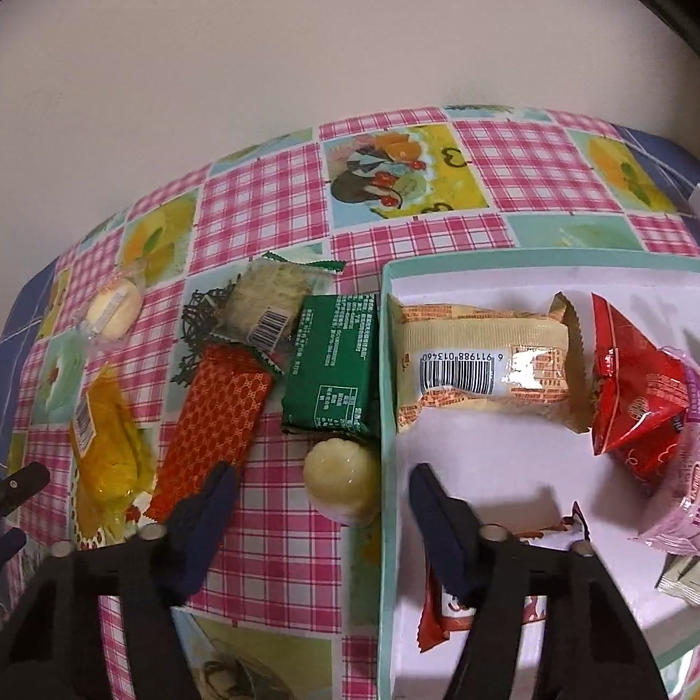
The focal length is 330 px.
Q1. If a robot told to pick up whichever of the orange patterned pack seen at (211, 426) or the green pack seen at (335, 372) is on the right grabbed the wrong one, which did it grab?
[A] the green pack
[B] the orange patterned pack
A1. [B] the orange patterned pack

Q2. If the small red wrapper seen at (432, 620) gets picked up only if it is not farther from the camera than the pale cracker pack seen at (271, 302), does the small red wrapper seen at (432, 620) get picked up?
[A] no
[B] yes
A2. [B] yes

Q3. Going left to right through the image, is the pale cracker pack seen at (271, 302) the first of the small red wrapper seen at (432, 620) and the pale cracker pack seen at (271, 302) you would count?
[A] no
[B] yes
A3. [B] yes

